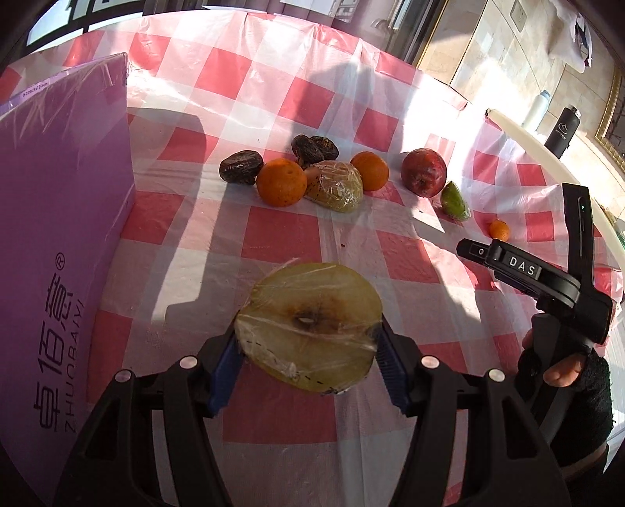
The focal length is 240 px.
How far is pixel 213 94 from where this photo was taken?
21.8 cm

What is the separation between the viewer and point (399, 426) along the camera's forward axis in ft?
0.347

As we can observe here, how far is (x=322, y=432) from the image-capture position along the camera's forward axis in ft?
0.317

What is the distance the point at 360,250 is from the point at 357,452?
0.145 meters

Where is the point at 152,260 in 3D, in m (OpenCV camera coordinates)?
(-0.102, 0.002, 0.130)

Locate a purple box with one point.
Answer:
(58, 233)

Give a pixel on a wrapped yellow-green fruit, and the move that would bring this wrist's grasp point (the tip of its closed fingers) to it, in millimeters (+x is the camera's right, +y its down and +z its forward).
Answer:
(335,186), offset (21, -96, 71)

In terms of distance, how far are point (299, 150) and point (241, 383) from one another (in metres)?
0.219

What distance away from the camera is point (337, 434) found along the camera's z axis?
0.319 feet

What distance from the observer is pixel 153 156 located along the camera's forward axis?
19.6 cm

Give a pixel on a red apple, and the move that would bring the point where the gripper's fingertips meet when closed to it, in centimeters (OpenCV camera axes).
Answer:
(423, 172), offset (14.1, -14.1, 13.6)

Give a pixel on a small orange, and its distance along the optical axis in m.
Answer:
[499,230], 0.298 m

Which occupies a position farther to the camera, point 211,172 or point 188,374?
point 211,172

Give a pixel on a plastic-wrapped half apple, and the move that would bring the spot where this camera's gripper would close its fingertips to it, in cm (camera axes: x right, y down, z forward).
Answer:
(308, 323), offset (-0.1, -0.8, -3.6)

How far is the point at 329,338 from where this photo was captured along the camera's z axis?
9.1cm

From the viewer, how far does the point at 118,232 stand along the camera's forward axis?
0.121 meters

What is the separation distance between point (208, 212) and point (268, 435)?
15.4 cm

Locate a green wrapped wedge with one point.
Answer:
(454, 201)

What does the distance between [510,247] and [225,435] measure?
21.9 cm

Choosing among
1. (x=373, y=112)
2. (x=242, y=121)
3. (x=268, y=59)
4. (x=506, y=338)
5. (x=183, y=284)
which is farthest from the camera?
(x=373, y=112)

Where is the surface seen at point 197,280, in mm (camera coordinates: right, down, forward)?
(-68, 14, 133)

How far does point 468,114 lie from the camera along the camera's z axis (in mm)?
270

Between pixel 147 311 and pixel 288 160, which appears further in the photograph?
pixel 288 160
